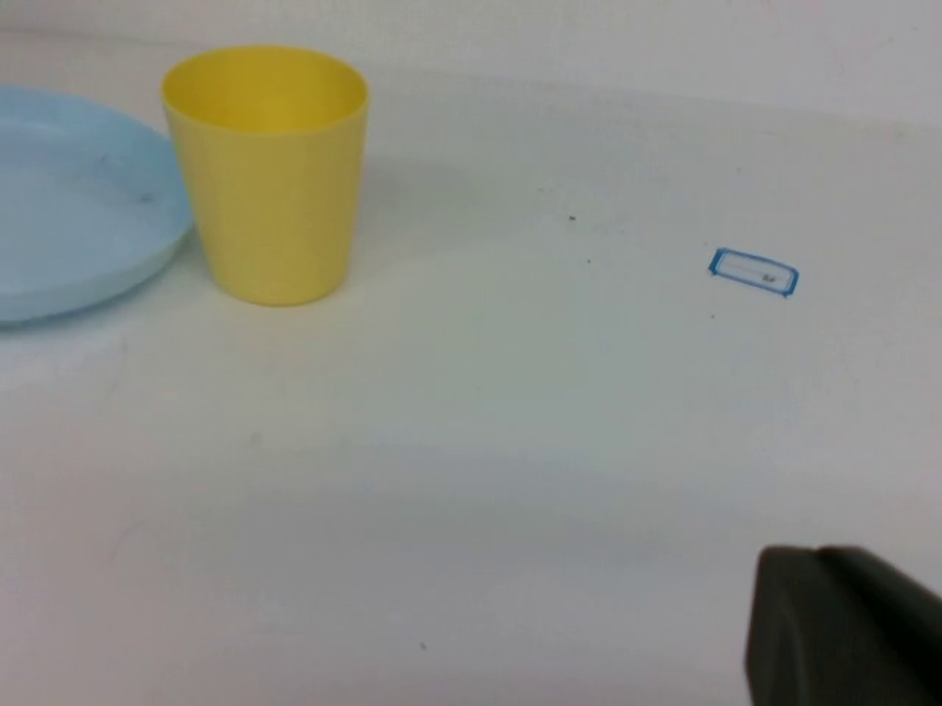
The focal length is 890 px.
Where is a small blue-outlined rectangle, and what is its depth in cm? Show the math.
Position in the image: (755, 272)
Edges: (713, 258), (796, 283)
Size in the image = sqrt((796 - 713)^2 + (283 - 258)^2) = 87 px
Physical size ≈ 3.9 cm
Distance = focal length * physical size / size in the image = 890 * 3.9 / 87 = 39.9 cm
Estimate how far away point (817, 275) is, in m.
0.42
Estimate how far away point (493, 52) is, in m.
0.55
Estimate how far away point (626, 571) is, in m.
0.29
